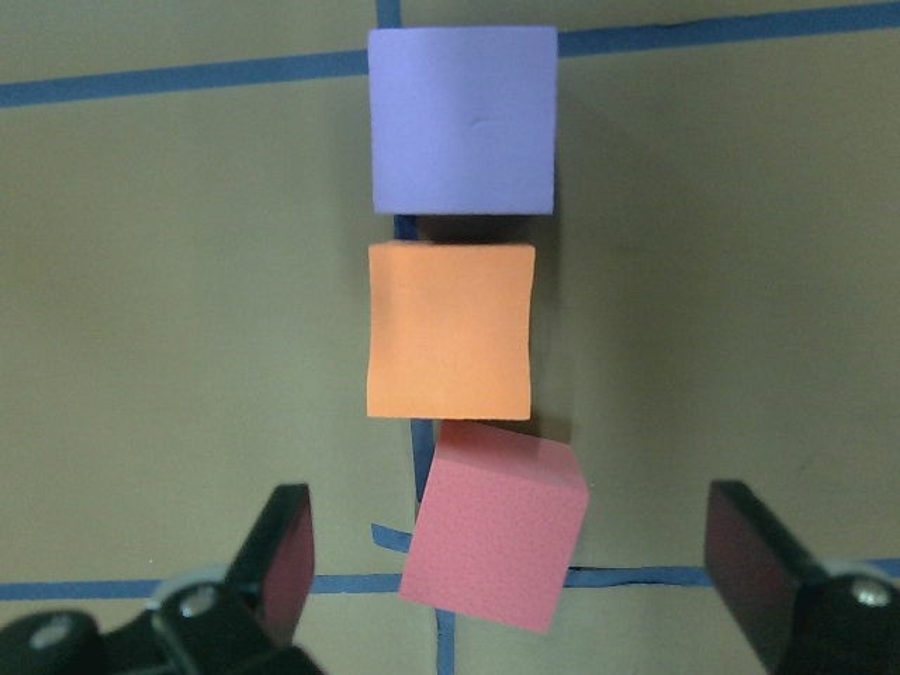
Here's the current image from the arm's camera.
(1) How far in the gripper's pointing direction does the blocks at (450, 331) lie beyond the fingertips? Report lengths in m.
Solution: 0.074 meters
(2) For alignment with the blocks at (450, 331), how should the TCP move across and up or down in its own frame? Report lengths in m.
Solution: left by 0.017 meters and up by 0.026 meters
